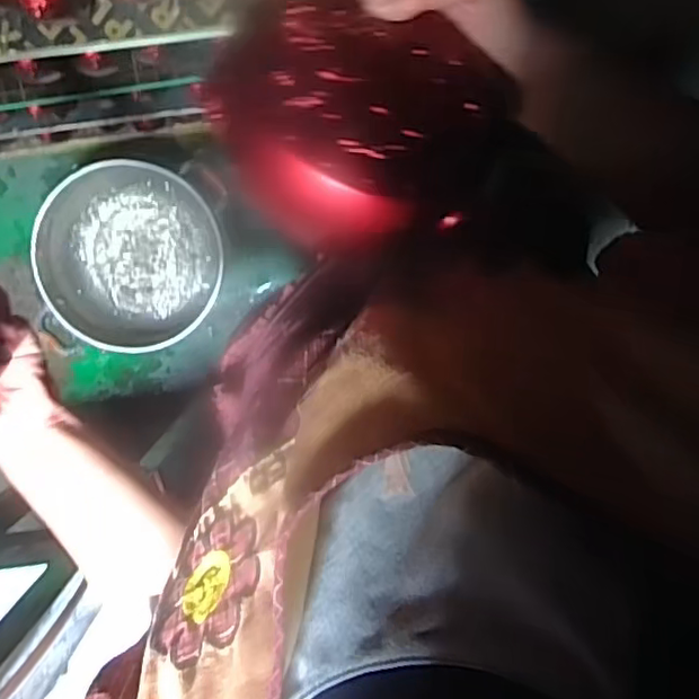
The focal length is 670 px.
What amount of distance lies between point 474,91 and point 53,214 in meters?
1.077

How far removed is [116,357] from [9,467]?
961 mm

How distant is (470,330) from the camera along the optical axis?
11.09 inches

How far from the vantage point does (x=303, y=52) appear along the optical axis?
0.299 meters

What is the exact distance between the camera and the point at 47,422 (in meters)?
0.492

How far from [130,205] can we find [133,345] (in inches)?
10.53

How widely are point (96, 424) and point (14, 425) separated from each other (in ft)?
3.461

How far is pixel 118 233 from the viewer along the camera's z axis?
127.9cm

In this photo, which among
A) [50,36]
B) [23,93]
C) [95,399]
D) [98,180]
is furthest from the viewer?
[95,399]

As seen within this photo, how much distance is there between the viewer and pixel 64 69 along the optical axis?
84.2 cm

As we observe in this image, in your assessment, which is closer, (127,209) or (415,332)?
(415,332)

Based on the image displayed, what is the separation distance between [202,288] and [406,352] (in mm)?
1077

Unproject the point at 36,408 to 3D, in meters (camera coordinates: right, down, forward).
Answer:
(-0.227, 0.043, 0.488)

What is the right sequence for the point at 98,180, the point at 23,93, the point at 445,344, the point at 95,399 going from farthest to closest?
the point at 95,399
the point at 98,180
the point at 23,93
the point at 445,344

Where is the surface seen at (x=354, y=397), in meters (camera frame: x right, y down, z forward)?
(0.002, 0.019, 0.262)

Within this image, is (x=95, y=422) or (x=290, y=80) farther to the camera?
(x=95, y=422)

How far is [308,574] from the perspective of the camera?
0.262 m

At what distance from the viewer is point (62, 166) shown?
135.4 cm

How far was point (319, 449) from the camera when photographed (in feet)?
0.839

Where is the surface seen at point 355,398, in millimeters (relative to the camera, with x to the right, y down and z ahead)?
(2, 19, 261)

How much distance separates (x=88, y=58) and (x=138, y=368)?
28.50 inches

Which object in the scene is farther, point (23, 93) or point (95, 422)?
point (95, 422)

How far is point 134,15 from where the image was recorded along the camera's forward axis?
0.733 m
